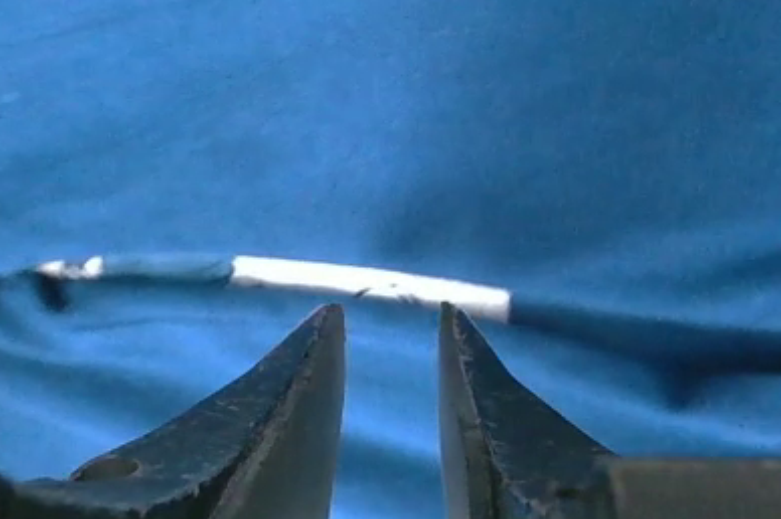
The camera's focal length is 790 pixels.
<question>Should the TCP slide left or right to align with the spot at (562, 11)? Tell me briefly.</question>
<answer>right</answer>
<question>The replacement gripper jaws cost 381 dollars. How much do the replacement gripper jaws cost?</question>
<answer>381 dollars</answer>
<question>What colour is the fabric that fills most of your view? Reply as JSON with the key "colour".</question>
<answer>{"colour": "blue"}</answer>
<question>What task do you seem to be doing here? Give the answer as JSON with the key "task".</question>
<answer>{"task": "apparently reaching to pick up a thin pen-like object from the cloth"}</answer>
<question>Is the short white strip at (361, 284) left or right of the gripper, and by how much? Tell me briefly.</question>
<answer>7 mm left, roughly.</answer>
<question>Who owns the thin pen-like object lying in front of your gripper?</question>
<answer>I can't tell from the photo who owns it.</answer>
